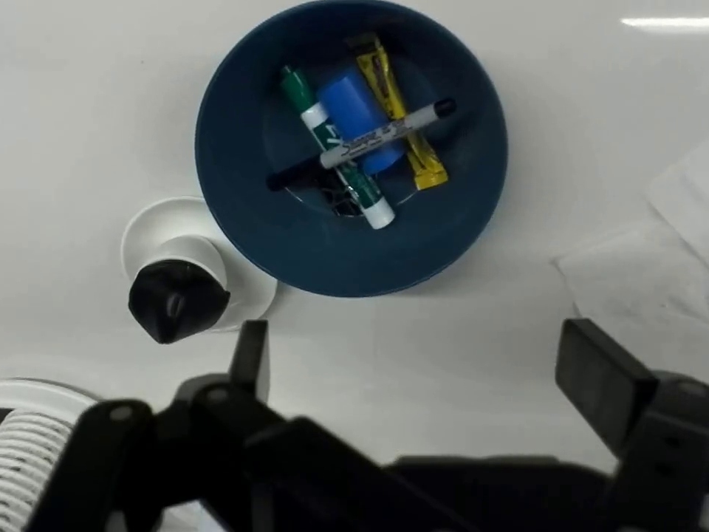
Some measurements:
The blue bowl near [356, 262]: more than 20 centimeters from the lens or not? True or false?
true
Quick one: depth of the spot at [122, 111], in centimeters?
about 36.3 centimeters
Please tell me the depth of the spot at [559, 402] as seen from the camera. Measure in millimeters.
about 484 millimeters
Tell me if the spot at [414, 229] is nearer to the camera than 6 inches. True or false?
false
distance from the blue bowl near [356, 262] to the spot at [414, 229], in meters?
about 0.046 meters
